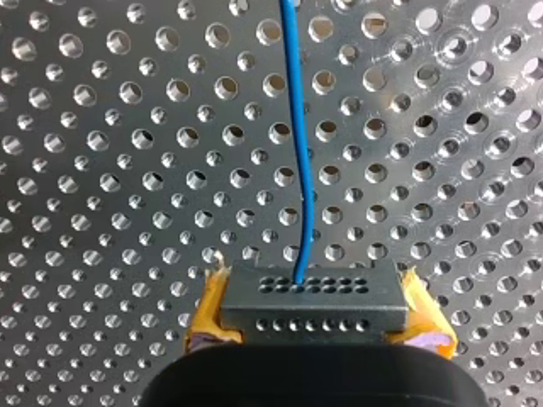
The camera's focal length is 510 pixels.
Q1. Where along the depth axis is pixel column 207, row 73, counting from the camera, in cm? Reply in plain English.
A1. Relative to the camera, pixel column 207, row 73 sits at a depth of 21.0 centimeters.

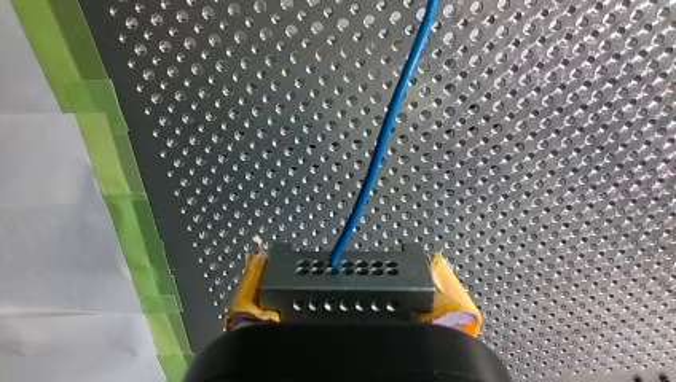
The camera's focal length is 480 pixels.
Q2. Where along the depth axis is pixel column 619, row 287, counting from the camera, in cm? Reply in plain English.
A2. Relative to the camera, pixel column 619, row 287 sits at a depth of 50.8 centimeters.

